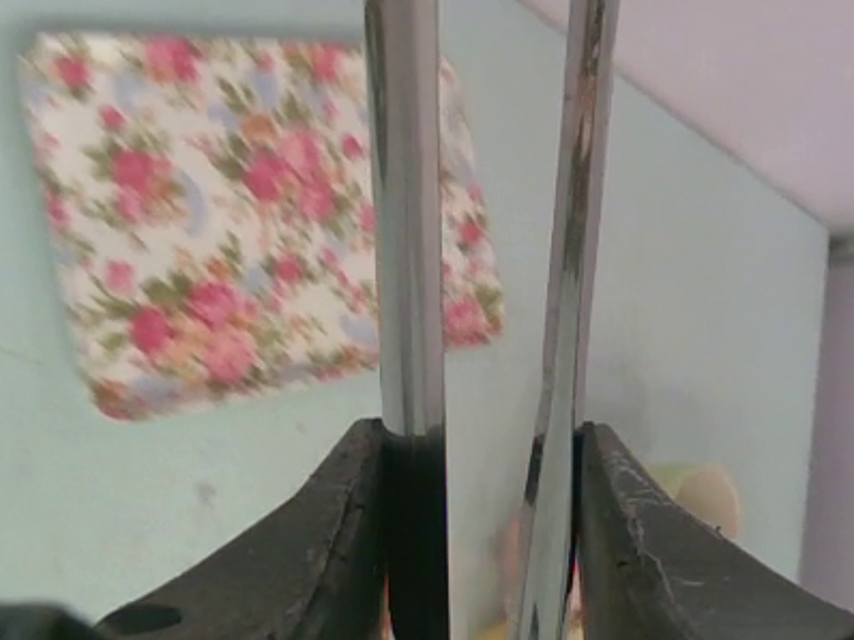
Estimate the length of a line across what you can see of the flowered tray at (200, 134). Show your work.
Real span ≈ 21.8 cm
Opposite edges: (190, 40), (215, 402)
Span in the image = √((215 − 190)² + (402 − 40)²) = 363 px
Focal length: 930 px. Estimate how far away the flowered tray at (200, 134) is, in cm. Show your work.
Distance from the camera = focal length × real span / span in the image = 930 × 21.8 / 363 = 55.9 cm
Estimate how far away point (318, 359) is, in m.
0.588
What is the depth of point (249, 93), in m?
0.576
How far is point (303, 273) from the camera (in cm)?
58.7
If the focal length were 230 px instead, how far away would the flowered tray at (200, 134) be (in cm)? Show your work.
Distance from the camera = focal length × real span / span in the image = 230 × 21.8 / 363 = 13.8 cm
